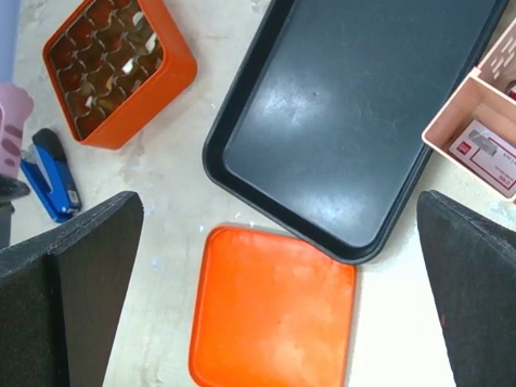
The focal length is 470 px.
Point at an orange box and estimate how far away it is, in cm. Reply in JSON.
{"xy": [119, 78], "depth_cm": 61.2}
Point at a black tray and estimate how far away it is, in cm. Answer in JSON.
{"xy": [384, 13], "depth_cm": 50.3}
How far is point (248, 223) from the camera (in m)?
0.546
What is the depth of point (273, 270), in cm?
52.0
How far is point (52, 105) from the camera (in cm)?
74.0
